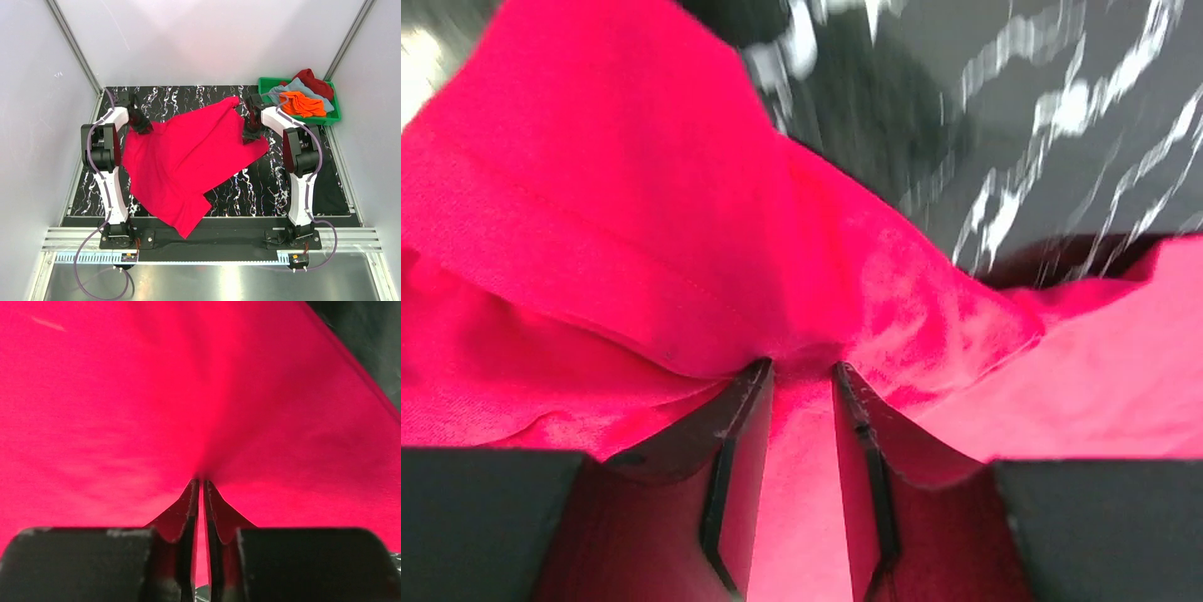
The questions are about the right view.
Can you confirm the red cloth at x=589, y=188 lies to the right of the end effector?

no

